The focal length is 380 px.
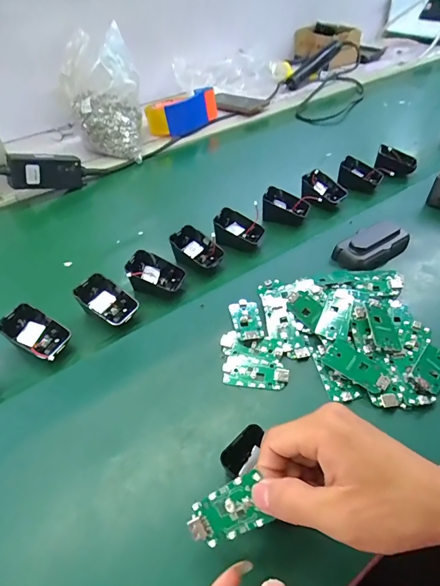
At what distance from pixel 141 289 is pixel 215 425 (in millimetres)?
208

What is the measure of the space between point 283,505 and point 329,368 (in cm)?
18.5

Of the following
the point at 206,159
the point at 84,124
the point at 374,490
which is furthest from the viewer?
the point at 206,159

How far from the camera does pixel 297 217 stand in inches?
22.08

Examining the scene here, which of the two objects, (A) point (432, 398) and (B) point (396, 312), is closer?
(A) point (432, 398)

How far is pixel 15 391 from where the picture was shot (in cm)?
37.5

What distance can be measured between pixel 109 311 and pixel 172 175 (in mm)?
522

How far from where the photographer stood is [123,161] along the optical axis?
2.431 ft

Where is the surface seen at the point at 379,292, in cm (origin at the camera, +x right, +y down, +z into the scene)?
(18.6, 0.0, 44.0)

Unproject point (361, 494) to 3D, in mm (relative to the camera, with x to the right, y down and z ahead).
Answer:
(77, 111, 201)

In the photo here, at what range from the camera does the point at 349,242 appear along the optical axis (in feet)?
1.606

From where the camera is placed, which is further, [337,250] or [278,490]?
[337,250]

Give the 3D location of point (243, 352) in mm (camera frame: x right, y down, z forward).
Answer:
(25, 63, 393)

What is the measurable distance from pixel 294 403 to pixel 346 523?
158 millimetres

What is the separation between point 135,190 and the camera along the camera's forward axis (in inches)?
30.70

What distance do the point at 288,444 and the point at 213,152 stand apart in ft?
2.573

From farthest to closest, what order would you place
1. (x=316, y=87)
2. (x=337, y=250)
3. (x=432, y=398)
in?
(x=316, y=87)
(x=337, y=250)
(x=432, y=398)

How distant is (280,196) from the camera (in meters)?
0.579

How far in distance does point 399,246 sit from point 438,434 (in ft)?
0.815

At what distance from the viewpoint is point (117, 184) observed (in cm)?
73.9

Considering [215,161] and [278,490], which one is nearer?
[278,490]

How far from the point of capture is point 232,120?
869 millimetres

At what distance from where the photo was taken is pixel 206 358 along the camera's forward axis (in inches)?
15.50
